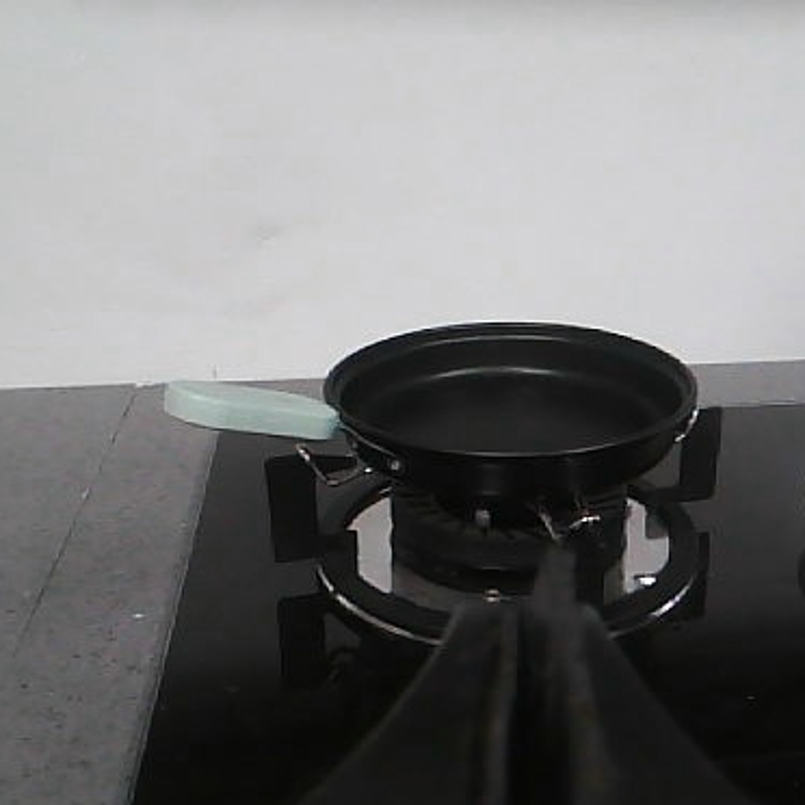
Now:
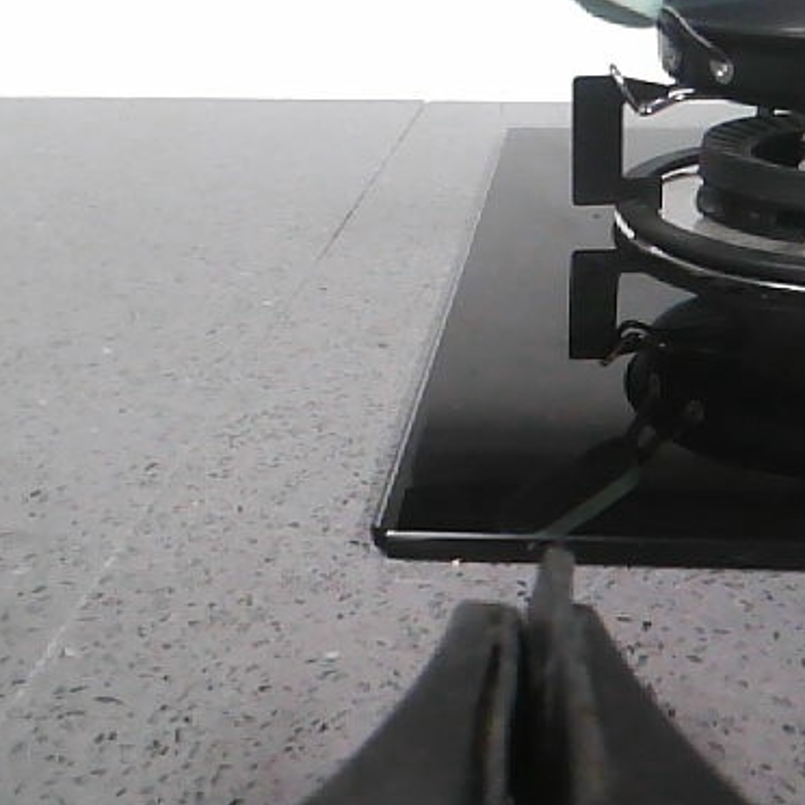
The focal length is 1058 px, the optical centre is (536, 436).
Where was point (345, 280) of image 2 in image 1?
[47, 669]
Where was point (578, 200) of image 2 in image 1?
[280, 559]
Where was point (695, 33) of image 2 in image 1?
[369, 442]
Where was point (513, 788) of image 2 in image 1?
on the gripper
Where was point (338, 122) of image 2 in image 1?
[42, 424]
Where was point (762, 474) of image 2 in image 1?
out of view
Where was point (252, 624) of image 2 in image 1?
out of view
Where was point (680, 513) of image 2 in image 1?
out of view
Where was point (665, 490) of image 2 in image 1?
out of view
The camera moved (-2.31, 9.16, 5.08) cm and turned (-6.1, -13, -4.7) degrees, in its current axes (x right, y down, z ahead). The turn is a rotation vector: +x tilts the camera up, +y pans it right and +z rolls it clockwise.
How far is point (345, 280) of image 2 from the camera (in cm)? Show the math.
Match in image 1: (47, 669)
Lens distortion: small
Without the rotation = (47, 669) rotated by (6.1, 13, 4.7) degrees = (309, 513)
Disparity in y = 513 - 280 = 233 px
Pixels from centre = 513 - 436 = 77 px
Depth = (focal length * move down - pixels from centre * move ahead) / disparity = (1058 * 9.16 - 77 * 5.08) / 233 = (9691.28 - 391.16) / 233 = 9300.12 / 233 = 39.9 cm
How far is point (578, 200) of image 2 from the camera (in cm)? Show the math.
Match in image 1: (280, 559)
Lens distortion: small
Without the rotation = (280, 559) rotated by (6.1, 13, 4.7) degrees = (521, 433)
Disparity in y = 433 - 200 = 233 px
Pixels from centre = 433 - 436 = -3 px
Depth = (focal length * move down - pixels from centre * move ahead) / disparity = (1058 * 9.16 - (-3) * 5.08) / 233 = (9691.28 - (-15.24)) / 233 = 9706.52 / 233 = 41.7 cm
